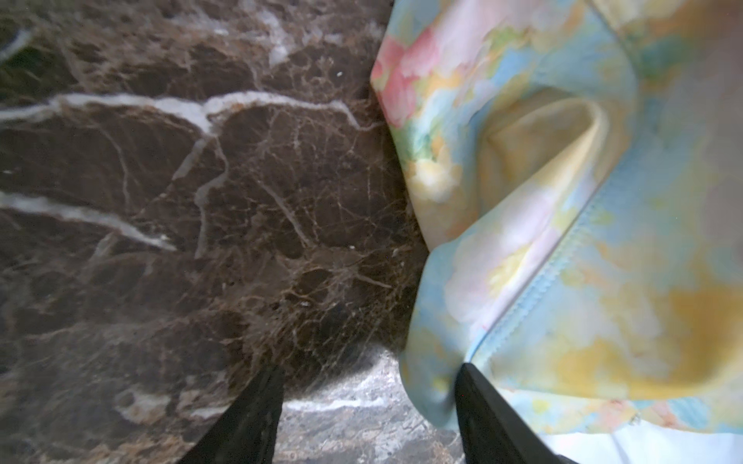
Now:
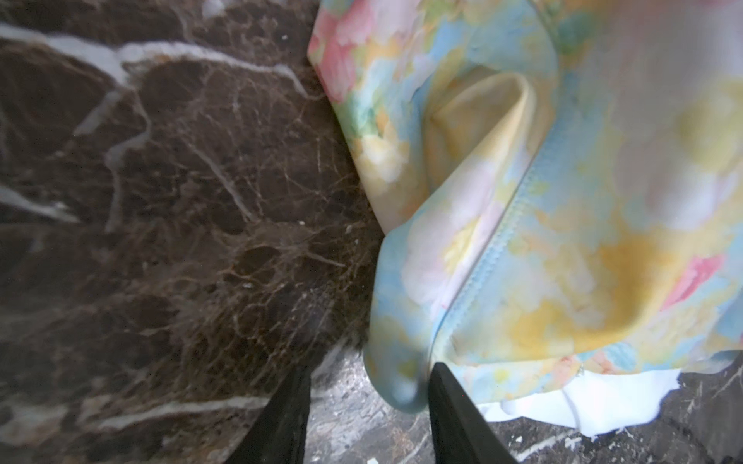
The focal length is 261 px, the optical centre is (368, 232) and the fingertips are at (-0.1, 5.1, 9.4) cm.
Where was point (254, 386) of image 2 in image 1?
[309, 392]
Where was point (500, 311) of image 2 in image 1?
[546, 342]
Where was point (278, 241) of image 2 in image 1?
[331, 264]
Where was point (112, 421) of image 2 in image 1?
[200, 411]
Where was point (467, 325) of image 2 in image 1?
[507, 350]
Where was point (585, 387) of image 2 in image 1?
[640, 438]
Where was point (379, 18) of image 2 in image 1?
[443, 53]
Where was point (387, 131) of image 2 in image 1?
[441, 155]
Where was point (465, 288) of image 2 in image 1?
[509, 312]
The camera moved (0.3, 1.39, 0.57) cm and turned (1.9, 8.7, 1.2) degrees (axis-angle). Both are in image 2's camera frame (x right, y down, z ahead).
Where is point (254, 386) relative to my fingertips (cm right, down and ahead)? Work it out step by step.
Same point in image 1: (309, 392)
Lens distortion: small
With the camera's turn undone = (309, 392) rotated by (-1.9, -8.7, -1.2) degrees = (267, 414)
Parallax in y = 414 − 386 = 28 px
Pixels from centre = 414 − 232 = 182 px
Depth = (focal length × move down − pixels from centre × move ahead) / parallax = (261 × 1.39 − 182 × 0.57) / 28 = (362.79 − 103.74) / 28 = 259.05 / 28 = 9.3 cm
Right of the camera ≈ -4.0 cm
Down from the camera ≈ 5.1 cm
From the fingertips = (right, down, depth) − fingertips = (-4.0, 5.1, 9.3) − (-0.1, 5.1, 9.4) = (-3.9, 0.0, -0.1) cm
Is that point where the fingertips would close? maybe
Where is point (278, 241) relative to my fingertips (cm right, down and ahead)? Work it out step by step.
Same point in image 1: (331, 264)
Lens distortion: small
With the camera's turn undone = (331, 264) rotated by (-1.9, -8.7, -1.2) degrees = (290, 275)
Parallax in y = 275 − 241 = 34 px
Pixels from centre = 275 − 232 = 43 px
Depth = (focal length × move down − pixels from centre × move ahead) / parallax = (261 × 1.39 − 43 × 0.57) / 34 = (362.79 − 24.51) / 34 = 338.28 / 34 = 9.9 cm
Right of the camera = (x − centre x) × depth / focal length = (278 − 368) × 9.9 / 261 = -3.4 cm
Down from the camera = (y − centre y) × depth / focal length = (241 − 232) × 9.9 / 261 = 0.3 cm
From the fingertips = (right, down, depth) − fingertips = (-3.4, 0.3, 9.9) − (-0.1, 5.1, 9.4) = (-3.3, -4.8, 0.5) cm
Is that point where the fingertips would close? no
